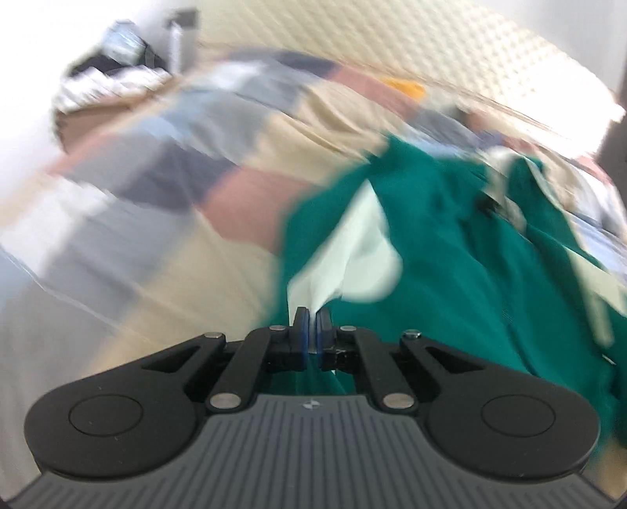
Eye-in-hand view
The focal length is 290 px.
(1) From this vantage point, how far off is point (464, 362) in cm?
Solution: 7.5
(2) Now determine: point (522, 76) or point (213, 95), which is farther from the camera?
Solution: point (522, 76)
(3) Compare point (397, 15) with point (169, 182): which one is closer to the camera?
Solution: point (169, 182)
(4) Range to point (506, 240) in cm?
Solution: 37.6
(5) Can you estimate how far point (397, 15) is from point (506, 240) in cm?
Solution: 83.1
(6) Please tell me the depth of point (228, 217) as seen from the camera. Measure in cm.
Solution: 38.0
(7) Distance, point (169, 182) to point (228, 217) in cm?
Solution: 13.6
